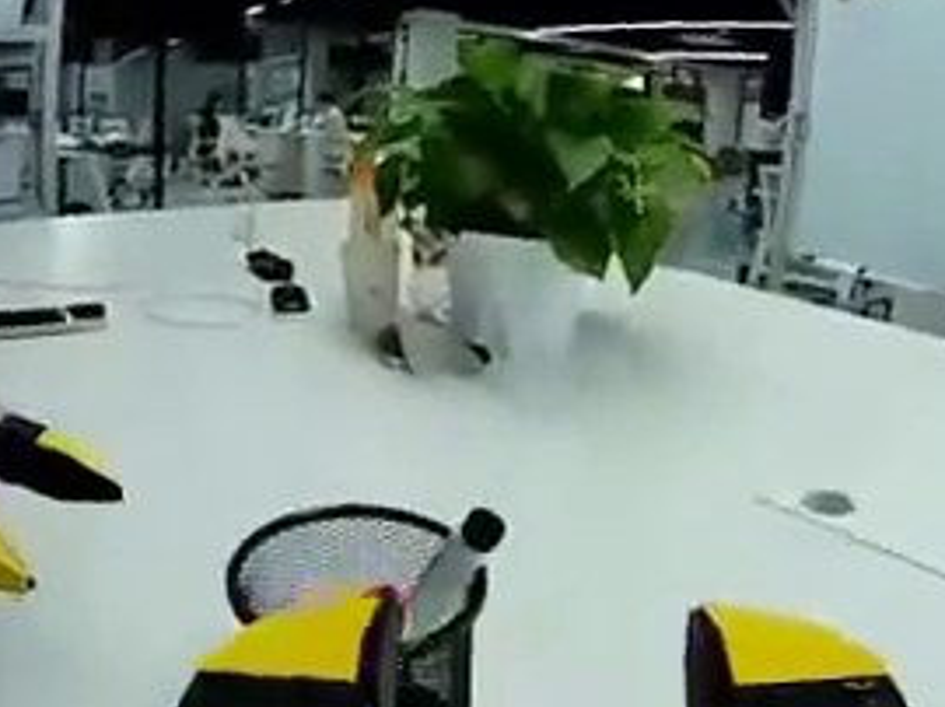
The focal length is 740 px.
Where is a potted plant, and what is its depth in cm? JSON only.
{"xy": [540, 159], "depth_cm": 70.3}
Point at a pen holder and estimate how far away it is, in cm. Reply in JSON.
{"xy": [306, 558], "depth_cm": 26.4}
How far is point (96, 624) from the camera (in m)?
0.306
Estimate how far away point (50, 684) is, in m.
0.256
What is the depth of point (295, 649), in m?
0.090
